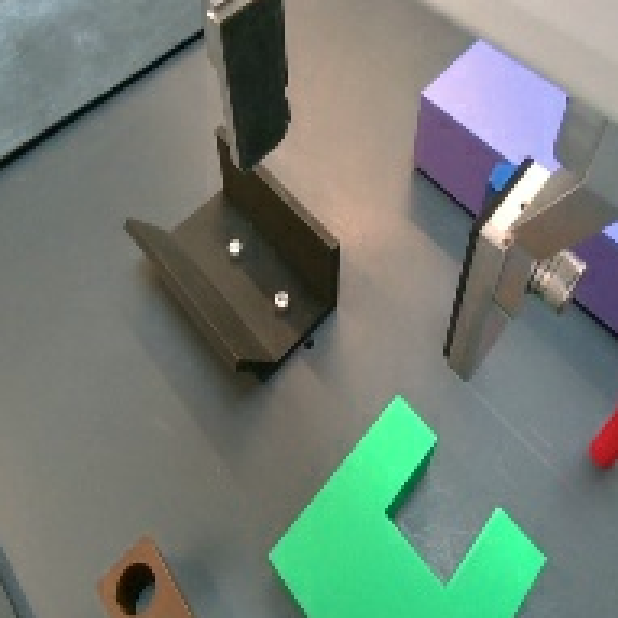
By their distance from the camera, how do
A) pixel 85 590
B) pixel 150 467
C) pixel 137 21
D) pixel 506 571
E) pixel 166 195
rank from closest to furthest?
pixel 506 571 → pixel 85 590 → pixel 150 467 → pixel 166 195 → pixel 137 21

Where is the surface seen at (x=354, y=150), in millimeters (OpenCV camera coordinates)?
(38, -99, 426)

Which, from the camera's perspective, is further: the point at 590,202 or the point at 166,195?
the point at 166,195

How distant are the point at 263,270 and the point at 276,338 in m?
0.04

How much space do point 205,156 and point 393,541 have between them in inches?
11.24

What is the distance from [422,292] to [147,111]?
0.27m

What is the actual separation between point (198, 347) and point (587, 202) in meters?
0.28

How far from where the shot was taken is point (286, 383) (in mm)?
328

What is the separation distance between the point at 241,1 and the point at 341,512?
190mm

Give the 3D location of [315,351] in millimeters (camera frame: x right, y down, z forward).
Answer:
(5, 21, 339)

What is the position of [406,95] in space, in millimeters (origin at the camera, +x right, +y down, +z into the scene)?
(88, -144, 457)

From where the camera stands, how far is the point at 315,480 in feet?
0.98

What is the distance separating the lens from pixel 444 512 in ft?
0.94

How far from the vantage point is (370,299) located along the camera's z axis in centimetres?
35.7

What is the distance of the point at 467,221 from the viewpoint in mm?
387

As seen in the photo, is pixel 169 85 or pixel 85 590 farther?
pixel 169 85

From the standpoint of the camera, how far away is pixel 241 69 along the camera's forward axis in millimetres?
142

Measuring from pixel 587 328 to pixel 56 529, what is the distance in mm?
351

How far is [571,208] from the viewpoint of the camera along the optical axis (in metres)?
0.10

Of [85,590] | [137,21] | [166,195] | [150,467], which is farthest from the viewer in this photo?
[137,21]

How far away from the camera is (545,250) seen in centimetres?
10.3

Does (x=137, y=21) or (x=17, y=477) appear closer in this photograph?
(x=17, y=477)

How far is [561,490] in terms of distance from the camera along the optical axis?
0.949 feet
